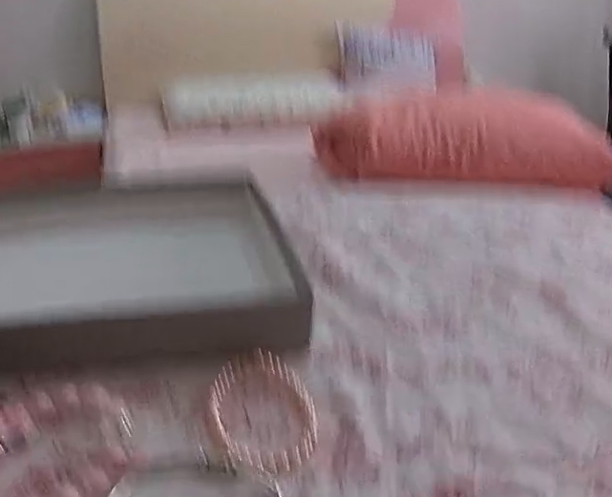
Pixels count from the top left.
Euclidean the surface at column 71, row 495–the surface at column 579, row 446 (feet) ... 0.7
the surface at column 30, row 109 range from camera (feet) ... 6.6
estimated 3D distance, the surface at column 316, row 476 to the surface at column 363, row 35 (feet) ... 7.2
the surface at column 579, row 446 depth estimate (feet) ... 0.8
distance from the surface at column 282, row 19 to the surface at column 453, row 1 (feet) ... 2.5
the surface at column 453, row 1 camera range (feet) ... 7.7
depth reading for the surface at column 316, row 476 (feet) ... 0.7
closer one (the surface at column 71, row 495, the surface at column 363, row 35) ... surface at column 71, row 495
